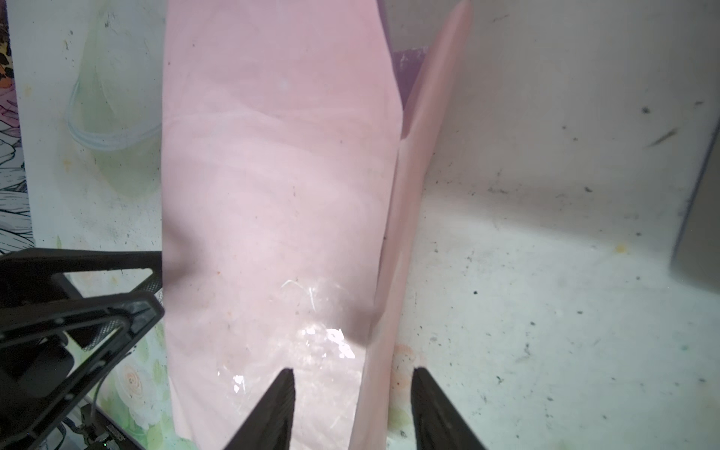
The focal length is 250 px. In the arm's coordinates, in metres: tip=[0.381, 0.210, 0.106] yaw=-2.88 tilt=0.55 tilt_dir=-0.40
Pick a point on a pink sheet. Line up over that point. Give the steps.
Pink sheet: at (283, 111)
Spot straight below the gripper: (364, 362)
Gap right in the picture ≈ -0.034 m
Gap up in the picture ≈ 0.097 m
Picture right, in the arm's axes = (cos(yaw), sin(yaw)) = (cos(-2.88), sin(-2.88)) = (-0.966, -0.259)
Picture up, in the arm's axes = (-sin(yaw), cos(yaw)) = (0.259, -0.966)
Move = gap right × picture right + gap up × picture up = -0.034 × (-0.966, -0.259) + 0.097 × (0.259, -0.966) = (0.058, -0.085) m
Target = tip + move = (0.381, 0.210) + (0.058, -0.085) = (0.439, 0.125) m
Length of the move = √(0.058² + (-0.085)²) = 0.103 m
Lined up already (within 0.02 m)? 0.103 ≥ 0.02, so no
